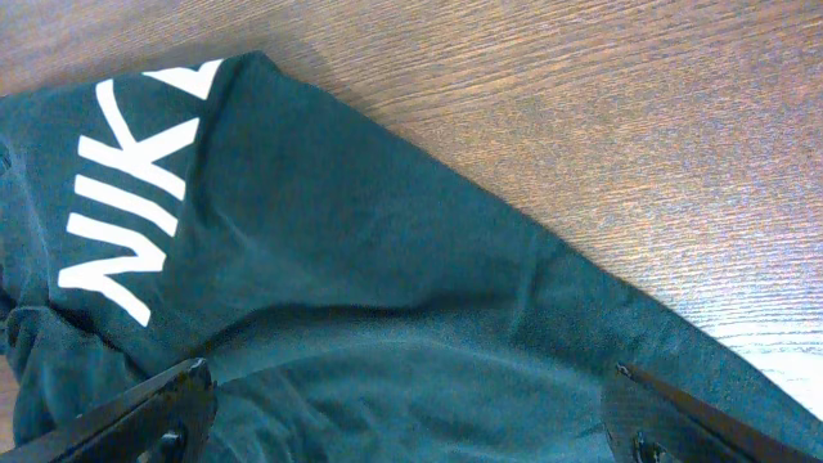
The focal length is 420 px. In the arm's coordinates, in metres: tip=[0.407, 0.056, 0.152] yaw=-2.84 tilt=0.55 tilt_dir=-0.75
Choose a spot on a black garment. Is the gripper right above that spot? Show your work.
Black garment: at (413, 333)
Going straight down, the gripper lands at: (486, 300)
Gap right in the picture ~ -0.045 m
Gap up in the picture ~ -0.021 m
Picture right, in the arm's axes = (cos(yaw), sin(yaw)) = (cos(-2.84), sin(-2.84)) = (-0.955, -0.297)
Picture up, in the arm's axes = (-sin(yaw), cos(yaw)) = (0.297, -0.955)
Move = gap right * picture right + gap up * picture up = -0.045 * (-0.955, -0.297) + (-0.021) * (0.297, -0.955) = (0.037, 0.033) m
Target = tip + move = (0.407, 0.056) + (0.037, 0.033) = (0.444, 0.089) m
Distance to move = sqrt(0.037**2 + 0.033**2) = 0.050 m
Lined up (within 0.02 m)? 0.050 >= 0.02, so no
